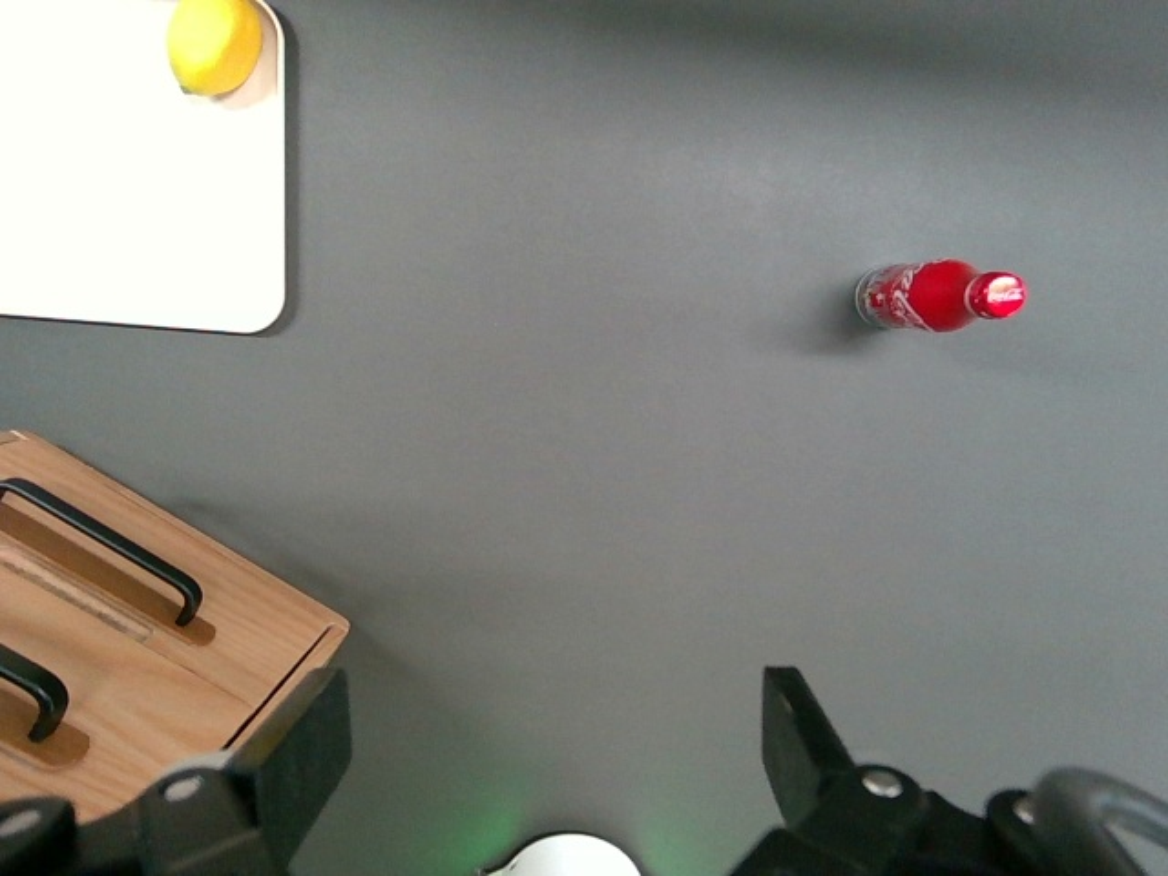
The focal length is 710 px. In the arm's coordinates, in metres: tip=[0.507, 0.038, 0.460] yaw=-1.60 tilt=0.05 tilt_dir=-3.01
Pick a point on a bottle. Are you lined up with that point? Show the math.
Bottle: at (935, 296)
Spot straight below the gripper: (579, 408)
Gap right in the picture ~ 0.243 m
Gap up in the picture ~ 0.087 m
Picture right, in the arm's axes = (cos(yaw), sin(yaw)) = (cos(-1.60), sin(-1.60)) = (-0.029, -1.000)
Picture up, in the arm's axes = (-sin(yaw), cos(yaw)) = (1.000, -0.029)
Move = gap right * picture right + gap up * picture up = 0.243 * (-0.029, -1.000) + 0.087 * (1.000, -0.029) = (0.080, -0.246) m
Goal = tip + move = (0.507, 0.038) + (0.080, -0.246) = (0.587, -0.208) m
Length of the move = sqrt(0.080**2 + (-0.246)**2) = 0.259 m
Lined up (within 0.02 m)? 0.259 >= 0.02, so no
